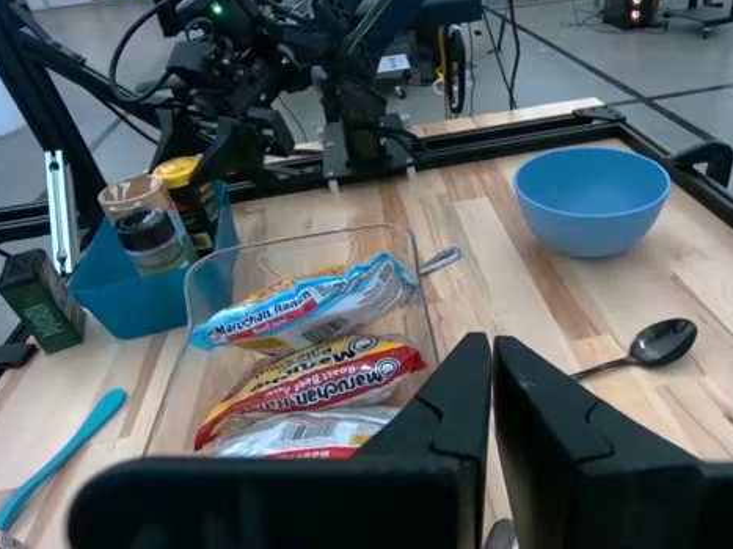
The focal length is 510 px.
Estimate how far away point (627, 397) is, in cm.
37.7
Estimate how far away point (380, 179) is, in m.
0.712
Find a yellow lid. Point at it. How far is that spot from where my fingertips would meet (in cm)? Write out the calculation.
Where the fingertips would meet: at (494, 356), depth ≈ 10.9 cm
Yellow lid: at (173, 171), depth ≈ 50.6 cm
Ahead = object depth − fingertip depth = 50.6 − 10.9 = 39.7 cm
Right of the fingertips ≈ -28.1 cm
Down from the fingertips ≈ -11.6 cm
Total distance = √(ahead² + right² + down²) = √(39.7² + (-28.1)² + (-11.6)²) = 50.0 cm
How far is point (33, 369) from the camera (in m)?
0.460
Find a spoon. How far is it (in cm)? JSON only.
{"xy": [661, 344], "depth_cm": 39.0}
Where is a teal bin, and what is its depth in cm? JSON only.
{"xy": [135, 303], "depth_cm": 45.3}
